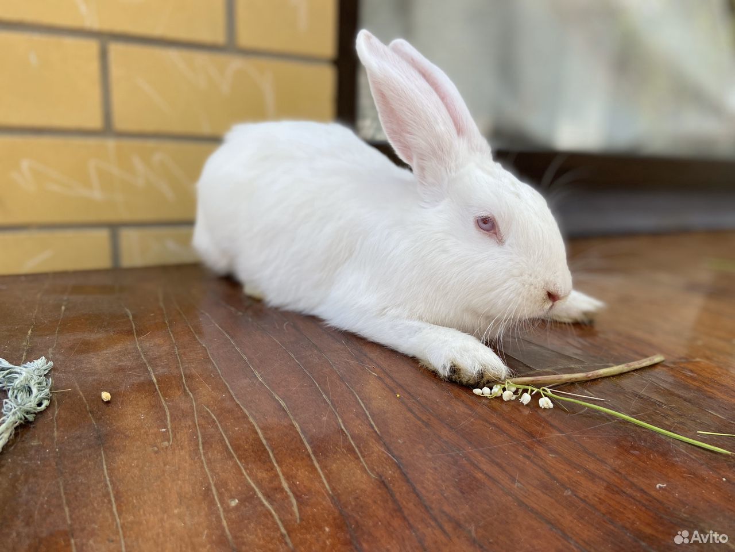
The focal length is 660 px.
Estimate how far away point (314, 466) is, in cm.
34.3
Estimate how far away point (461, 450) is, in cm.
36.1
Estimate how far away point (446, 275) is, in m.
0.47
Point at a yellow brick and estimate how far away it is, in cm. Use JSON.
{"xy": [213, 91], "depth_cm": 71.2}
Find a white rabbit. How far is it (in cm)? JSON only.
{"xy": [390, 225], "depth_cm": 49.7}
